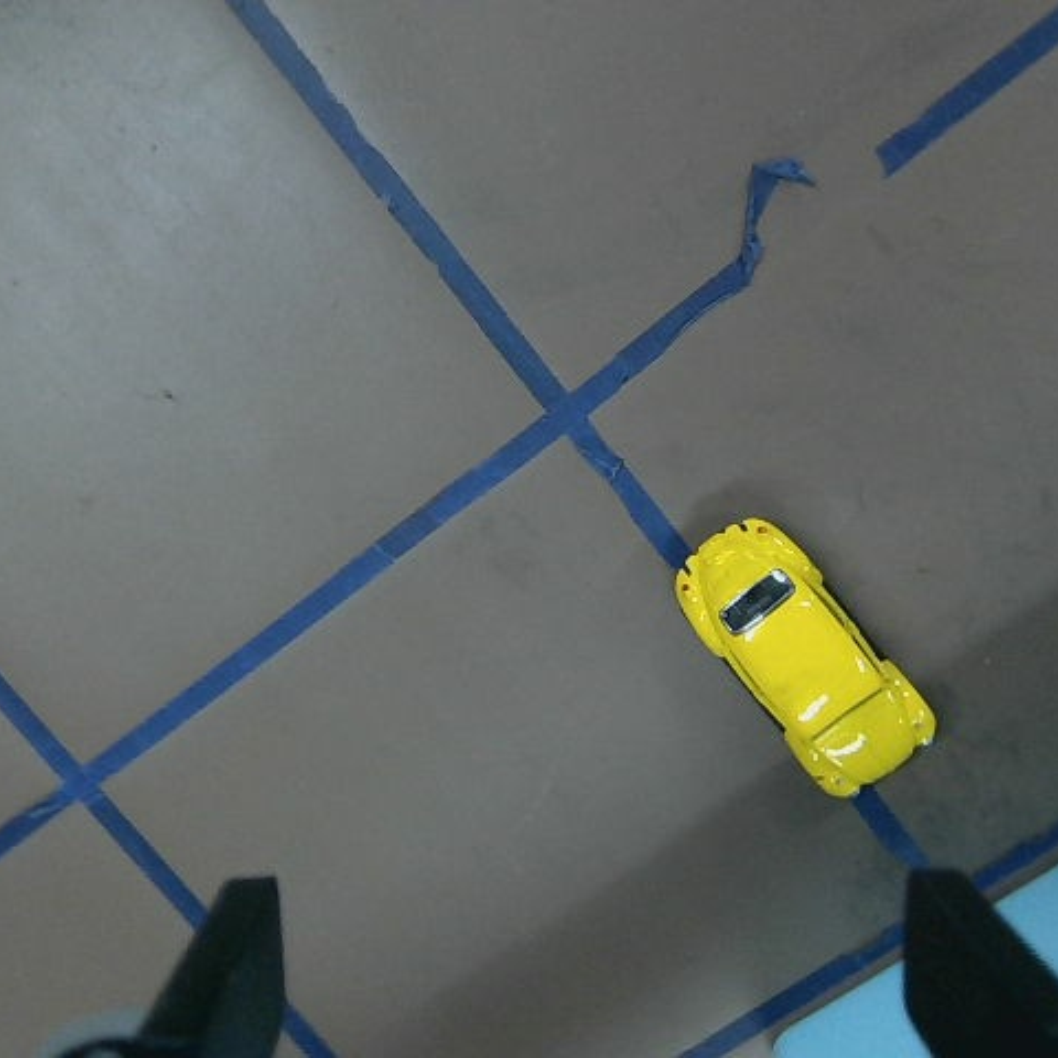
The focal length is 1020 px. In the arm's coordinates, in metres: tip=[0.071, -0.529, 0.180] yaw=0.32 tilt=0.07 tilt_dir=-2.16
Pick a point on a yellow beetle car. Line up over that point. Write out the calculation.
Yellow beetle car: at (851, 717)
Going straight down, the gripper lands at: (580, 623)
Offset right in the picture ≈ 0.087 m
Offset up in the picture ≈ -0.027 m
Picture right, in the arm's axes = (cos(yaw), sin(yaw)) = (cos(0.32), sin(0.32)) = (0.949, 0.315)
Picture up, in the arm's axes = (-sin(yaw), cos(yaw)) = (-0.315, 0.949)
Move = offset right * picture right + offset up * picture up = 0.087 * (0.949, 0.315) + (-0.027) * (-0.315, 0.949) = (0.091, 0.002) m
Target = tip + move = (0.071, -0.529) + (0.091, 0.002) = (0.162, -0.527) m
Distance to move = sqrt(0.091^2 + 0.002^2) = 0.091 m
Already lined up (within 0.02 m)? 0.091 >= 0.02, so no
